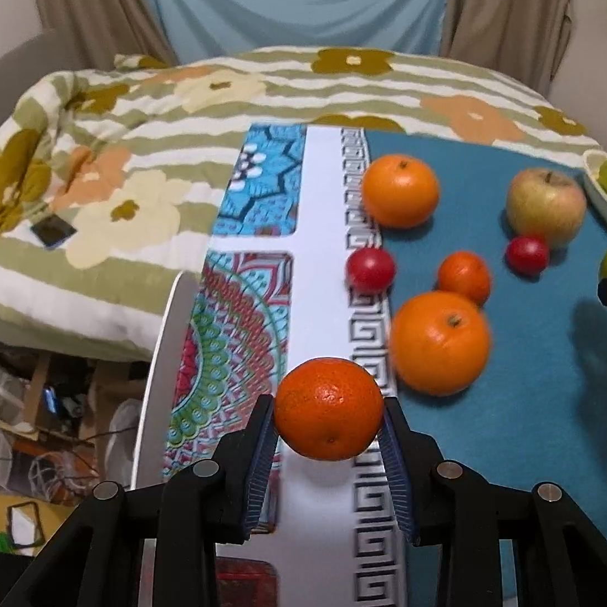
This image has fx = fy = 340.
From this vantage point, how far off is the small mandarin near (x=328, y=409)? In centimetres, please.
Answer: 10.2 cm
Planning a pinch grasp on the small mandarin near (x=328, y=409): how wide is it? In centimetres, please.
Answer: 3.6 cm
